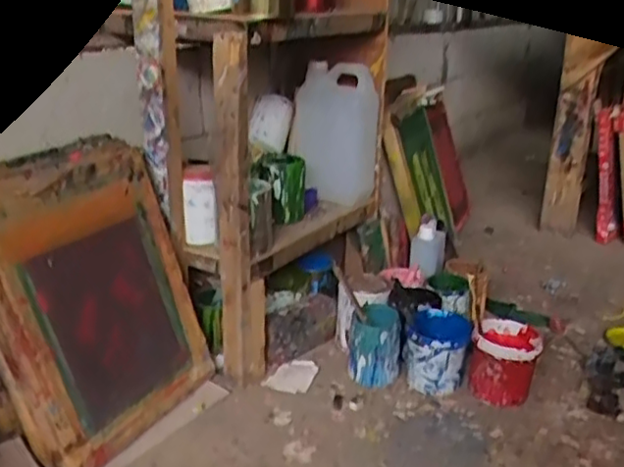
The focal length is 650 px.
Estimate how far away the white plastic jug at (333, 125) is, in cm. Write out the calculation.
Endpoints: (338, 62), (329, 202)
Real size ≈ 30.9 cm
Apparent size = √((338 − 329)² + (202 − 62)²) = 140 px
Distance = focal length × real size / apparent size = 650 × 30.9 / 140 = 143.5 cm
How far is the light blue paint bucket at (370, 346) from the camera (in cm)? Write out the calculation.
Endpoints: (375, 303), (373, 387)
Real size ≈ 16.5 cm
Apparent size = √((375 − 373)² + (387 − 303)²) = 84 px
Distance = focal length × real size / apparent size = 650 × 16.5 / 84 = 127.7 cm
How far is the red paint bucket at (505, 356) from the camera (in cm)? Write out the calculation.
Endpoints: (505, 318), (505, 406)
Real size ≈ 16.5 cm
Apparent size = 406 − 318 = 88 px
Distance = focal length × real size / apparent size = 650 × 16.5 / 88 = 121.9 cm
